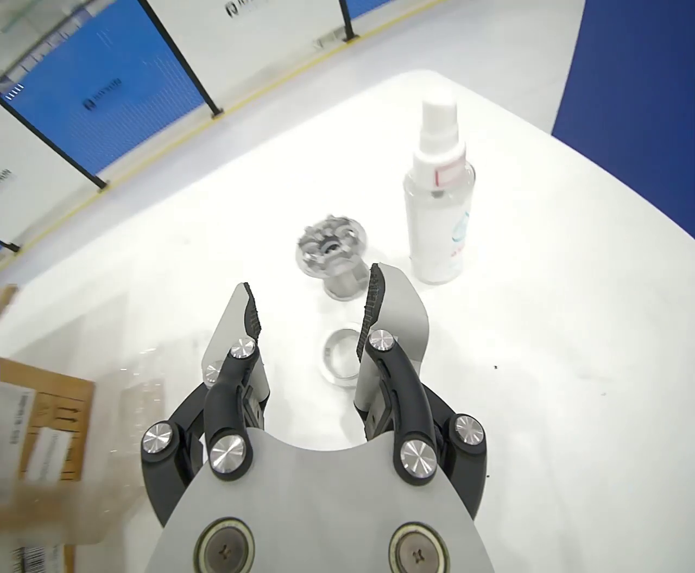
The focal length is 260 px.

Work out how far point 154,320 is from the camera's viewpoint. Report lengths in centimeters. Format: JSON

{"estimate_cm": 31}

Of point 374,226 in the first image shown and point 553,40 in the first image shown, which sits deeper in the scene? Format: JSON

{"estimate": "point 553,40 in the first image shown"}

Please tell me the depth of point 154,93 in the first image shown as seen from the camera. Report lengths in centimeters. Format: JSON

{"estimate_cm": 212}

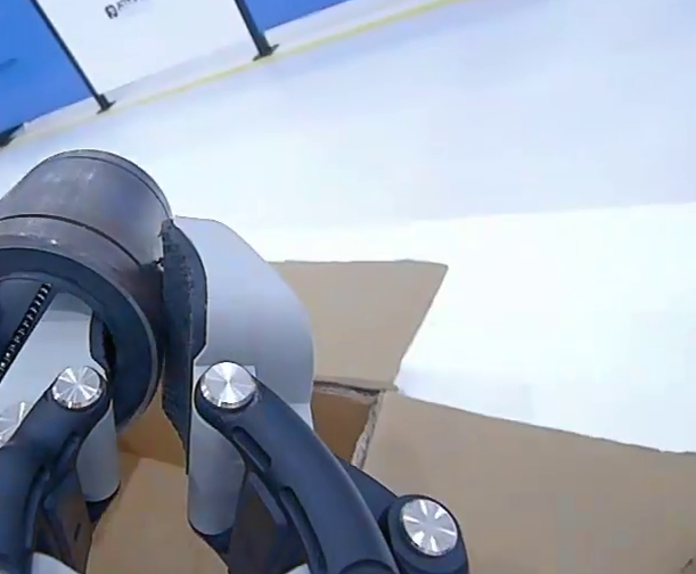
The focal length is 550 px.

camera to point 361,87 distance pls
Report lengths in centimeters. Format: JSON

{"estimate_cm": 234}

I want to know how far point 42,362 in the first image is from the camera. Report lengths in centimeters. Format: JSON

{"estimate_cm": 34}

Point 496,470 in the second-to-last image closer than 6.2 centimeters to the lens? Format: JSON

{"estimate": false}

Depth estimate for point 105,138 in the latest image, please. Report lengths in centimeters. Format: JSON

{"estimate_cm": 320}

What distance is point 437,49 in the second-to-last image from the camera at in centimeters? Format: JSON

{"estimate_cm": 169}

